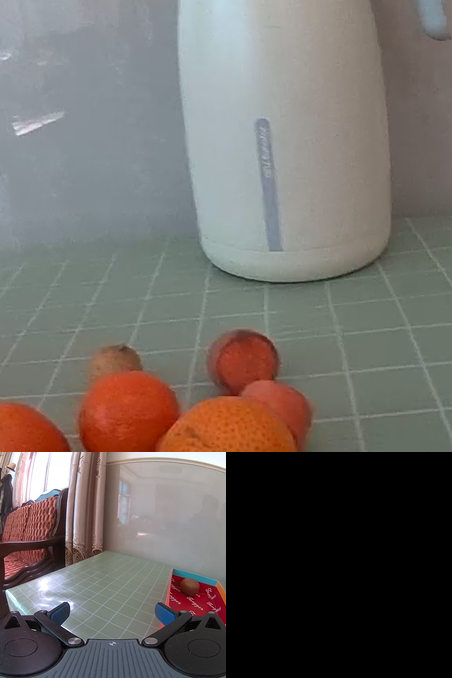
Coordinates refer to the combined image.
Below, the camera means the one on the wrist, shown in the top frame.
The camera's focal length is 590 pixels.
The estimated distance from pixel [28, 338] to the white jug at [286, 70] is 0.216 metres.
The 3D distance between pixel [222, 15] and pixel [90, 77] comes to 0.171 metres.
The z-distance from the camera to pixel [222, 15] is 0.332 metres.
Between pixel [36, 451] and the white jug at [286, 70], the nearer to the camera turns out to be pixel [36, 451].
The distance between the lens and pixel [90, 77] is 0.466 metres.
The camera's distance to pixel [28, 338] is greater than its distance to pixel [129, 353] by 0.073 metres.
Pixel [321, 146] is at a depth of 0.337 metres.
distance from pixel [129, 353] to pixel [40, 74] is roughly 0.291 metres
